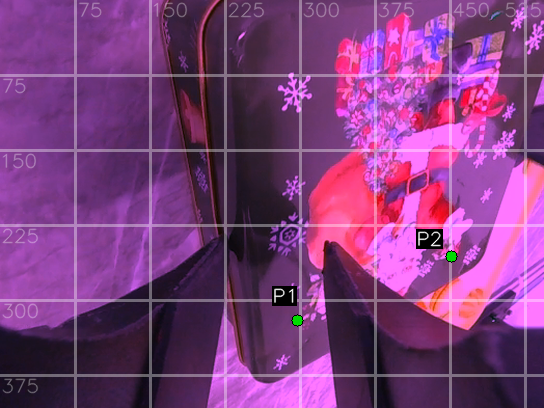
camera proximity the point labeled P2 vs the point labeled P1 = The point labeled P1
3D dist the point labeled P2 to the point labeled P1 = 0.108m
